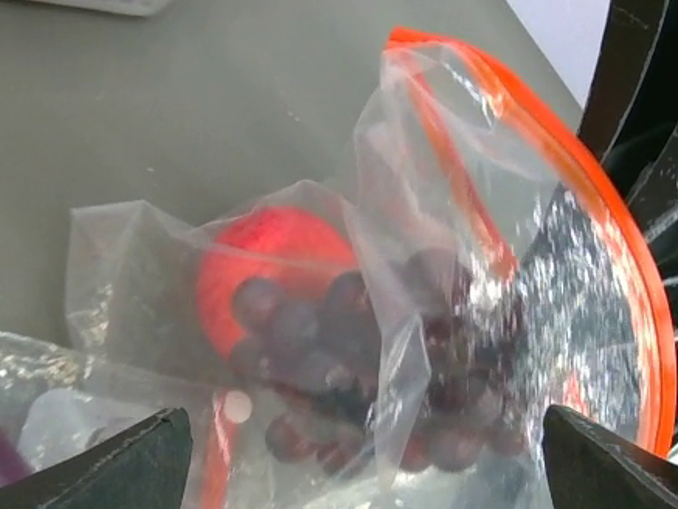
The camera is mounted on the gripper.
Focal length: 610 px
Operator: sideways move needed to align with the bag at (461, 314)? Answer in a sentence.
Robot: The off-center distance of the bag at (461, 314) from the gripper centerline is 2.9 centimetres to the right.
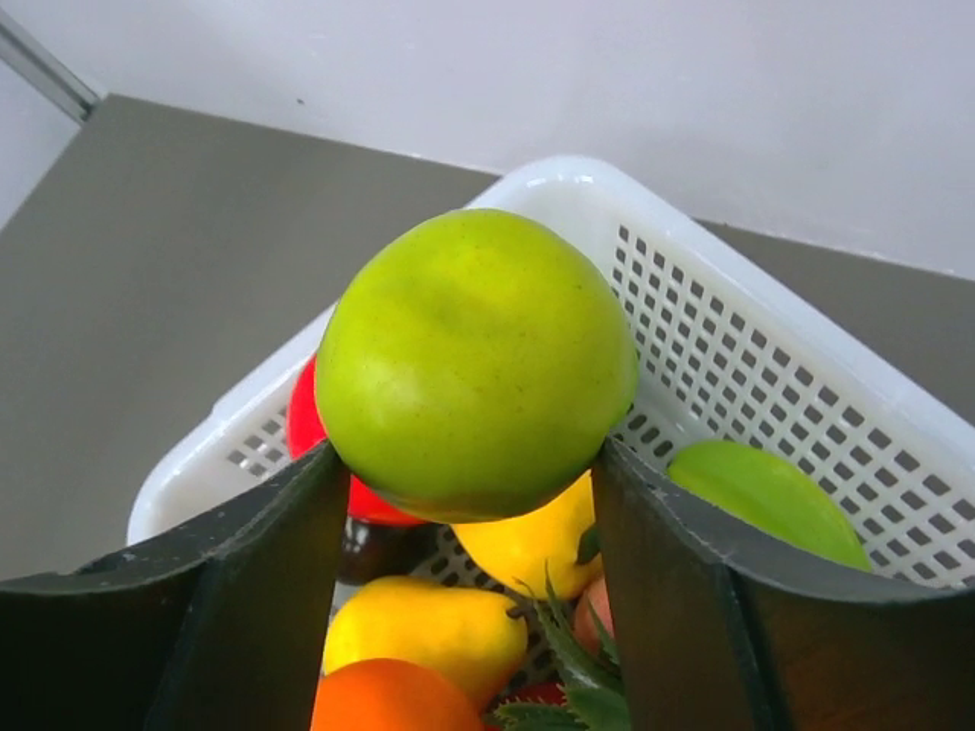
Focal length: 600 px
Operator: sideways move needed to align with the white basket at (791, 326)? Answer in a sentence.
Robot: The off-center distance of the white basket at (791, 326) from the gripper centerline is 11.0 centimetres to the right.
